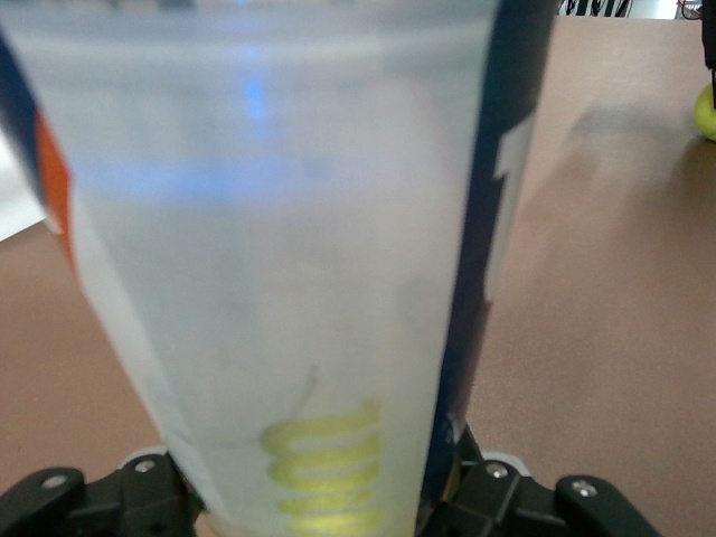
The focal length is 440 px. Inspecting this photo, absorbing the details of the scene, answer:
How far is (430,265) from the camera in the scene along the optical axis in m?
0.068

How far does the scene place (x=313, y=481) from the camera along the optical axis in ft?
0.284

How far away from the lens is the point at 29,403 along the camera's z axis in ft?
0.846

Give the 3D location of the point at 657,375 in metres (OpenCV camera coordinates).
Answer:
(0.168, 0.058, 0.244)

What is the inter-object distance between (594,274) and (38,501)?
326 millimetres

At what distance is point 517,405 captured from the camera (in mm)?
236

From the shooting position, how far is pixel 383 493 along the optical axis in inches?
3.69

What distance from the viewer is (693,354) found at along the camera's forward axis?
0.832 ft

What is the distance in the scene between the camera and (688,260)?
0.316 m

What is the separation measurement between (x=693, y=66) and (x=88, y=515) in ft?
2.774

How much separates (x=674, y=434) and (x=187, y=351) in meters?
0.248

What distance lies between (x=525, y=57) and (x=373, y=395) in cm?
6.0

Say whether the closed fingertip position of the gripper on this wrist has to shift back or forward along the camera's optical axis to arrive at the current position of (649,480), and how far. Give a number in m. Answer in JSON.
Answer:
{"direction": "forward", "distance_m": 0.038}

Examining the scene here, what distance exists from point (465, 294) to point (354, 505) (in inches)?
2.10

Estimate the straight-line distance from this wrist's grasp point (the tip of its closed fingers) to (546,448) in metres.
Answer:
0.119

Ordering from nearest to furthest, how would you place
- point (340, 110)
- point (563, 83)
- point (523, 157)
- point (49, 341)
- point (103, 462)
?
point (340, 110), point (523, 157), point (103, 462), point (49, 341), point (563, 83)

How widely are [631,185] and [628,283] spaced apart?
146 mm

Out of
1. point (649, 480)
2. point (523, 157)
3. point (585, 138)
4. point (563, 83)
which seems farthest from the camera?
point (563, 83)

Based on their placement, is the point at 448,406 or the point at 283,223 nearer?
the point at 283,223

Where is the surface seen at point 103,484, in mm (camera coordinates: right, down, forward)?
(-66, 54, 109)

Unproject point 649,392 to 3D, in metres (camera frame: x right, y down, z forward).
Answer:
(0.159, 0.065, 0.237)

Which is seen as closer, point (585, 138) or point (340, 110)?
point (340, 110)

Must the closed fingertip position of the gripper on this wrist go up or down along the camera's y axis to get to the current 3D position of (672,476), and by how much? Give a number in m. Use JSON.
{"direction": "down", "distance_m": 0.033}

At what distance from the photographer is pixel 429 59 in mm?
54

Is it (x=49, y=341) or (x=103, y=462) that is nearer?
(x=103, y=462)

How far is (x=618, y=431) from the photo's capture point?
22.1cm

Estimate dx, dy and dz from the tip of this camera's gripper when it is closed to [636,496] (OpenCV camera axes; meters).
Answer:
(0.136, 0.040, 0.033)
